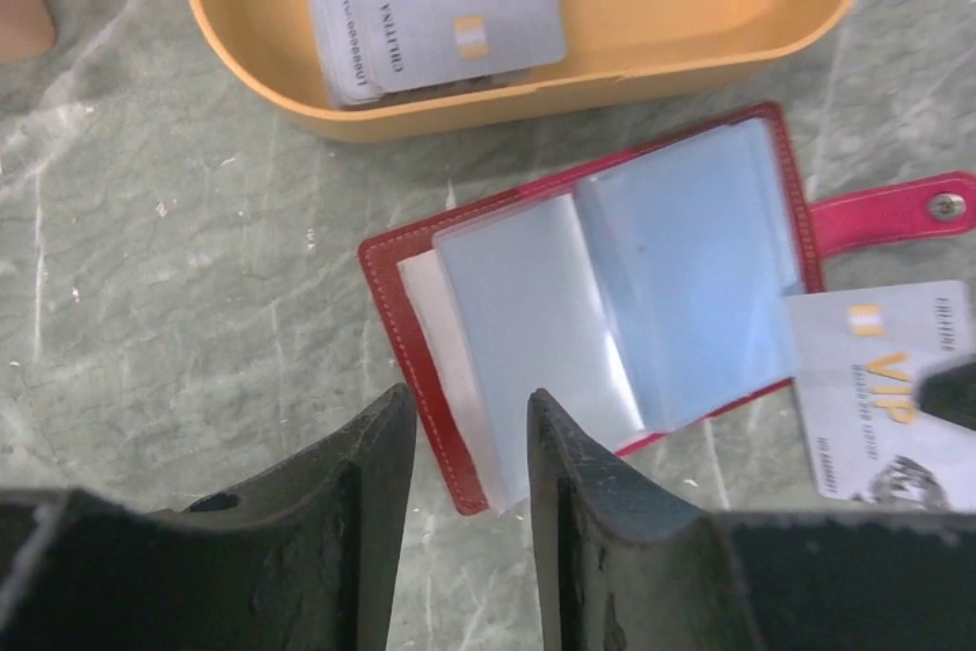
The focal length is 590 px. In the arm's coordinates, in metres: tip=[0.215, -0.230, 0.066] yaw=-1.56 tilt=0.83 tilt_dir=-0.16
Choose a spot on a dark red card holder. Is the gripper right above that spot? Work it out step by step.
Dark red card holder: pixel (937, 206)
Where the gripper would land: (450, 369)
Offset right in the picture ≈ 0.163 m
Offset up in the picture ≈ 0.057 m
Picture right, in the arm's axes = (cos(yaw), sin(yaw)) = (cos(-1.56), sin(-1.56)) = (0.011, -1.000)
Picture up, in the arm's axes = (-sin(yaw), cos(yaw)) = (1.000, 0.011)
Move = offset right × picture right + offset up × picture up = 0.163 × (0.011, -1.000) + 0.057 × (1.000, 0.011) = (0.059, -0.162) m
Target = tip + move = (0.215, -0.230) + (0.059, -0.162) = (0.274, -0.392) m
Distance to move = √(0.059² + (-0.162)²) = 0.172 m
Lined up (within 0.02 m)? 0.172 ≥ 0.02, so no
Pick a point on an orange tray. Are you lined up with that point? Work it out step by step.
Orange tray: pixel (654, 48)
Where the gripper would land: (450, 369)
Offset right in the picture ≈ 0.069 m
Offset up in the picture ≈ 0.110 m
Picture right, in the arm's axes = (cos(yaw), sin(yaw)) = (cos(-1.56), sin(-1.56)) = (0.011, -1.000)
Picture up, in the arm's axes = (-sin(yaw), cos(yaw)) = (1.000, 0.011)
Move = offset right × picture right + offset up × picture up = 0.069 × (0.011, -1.000) + 0.110 × (1.000, 0.011) = (0.111, -0.068) m
Target = tip + move = (0.215, -0.230) + (0.111, -0.068) = (0.326, -0.298) m
Distance to move = √(0.111² + (-0.068)²) = 0.130 m
Lined up (within 0.02 m)? 0.130 ≥ 0.02, so no
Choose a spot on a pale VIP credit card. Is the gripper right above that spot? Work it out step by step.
Pale VIP credit card: pixel (881, 335)
Where the gripper would land: (450, 369)
Offset right in the picture ≈ 0.142 m
Offset up in the picture ≈ 0.013 m
Picture right, in the arm's axes = (cos(yaw), sin(yaw)) = (cos(-1.56), sin(-1.56)) = (0.011, -1.000)
Picture up, in the arm's axes = (-sin(yaw), cos(yaw)) = (1.000, 0.011)
Move = offset right × picture right + offset up × picture up = 0.142 × (0.011, -1.000) + 0.013 × (1.000, 0.011) = (0.015, -0.142) m
Target = tip + move = (0.215, -0.230) + (0.015, -0.142) = (0.230, -0.372) m
Distance to move = √(0.015² + (-0.142)²) = 0.143 m
Lined up (within 0.02 m)? 0.143 ≥ 0.02, so no
